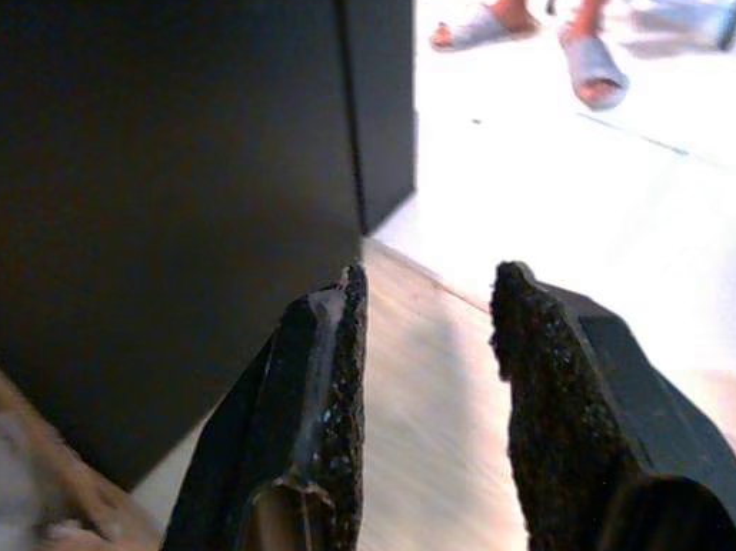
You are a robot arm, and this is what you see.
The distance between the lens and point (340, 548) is 7 cm.
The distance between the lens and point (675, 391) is 7 cm.
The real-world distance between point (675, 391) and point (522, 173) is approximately 100 cm.
